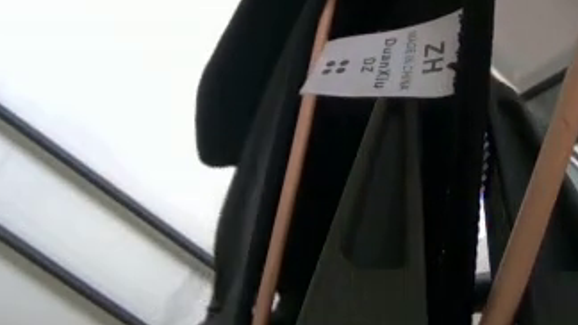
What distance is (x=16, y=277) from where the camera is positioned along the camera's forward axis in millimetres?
1002

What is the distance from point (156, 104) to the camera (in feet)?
3.676

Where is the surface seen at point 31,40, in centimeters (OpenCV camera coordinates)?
(-44.1, -21.6, 107.9)

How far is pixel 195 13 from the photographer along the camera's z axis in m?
1.186

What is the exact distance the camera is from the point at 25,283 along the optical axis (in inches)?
39.53

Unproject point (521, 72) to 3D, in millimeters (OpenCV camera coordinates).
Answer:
(530, -203, 1235)

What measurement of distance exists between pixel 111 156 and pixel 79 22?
0.844 feet

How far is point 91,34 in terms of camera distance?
1115 mm

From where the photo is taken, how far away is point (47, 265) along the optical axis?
3.333 feet

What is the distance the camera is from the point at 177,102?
113.5cm

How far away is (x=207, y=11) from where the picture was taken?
3.924ft

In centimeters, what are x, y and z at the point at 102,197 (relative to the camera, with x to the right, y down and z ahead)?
(-31.0, 5.6, 106.4)

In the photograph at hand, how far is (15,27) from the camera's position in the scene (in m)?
1.077
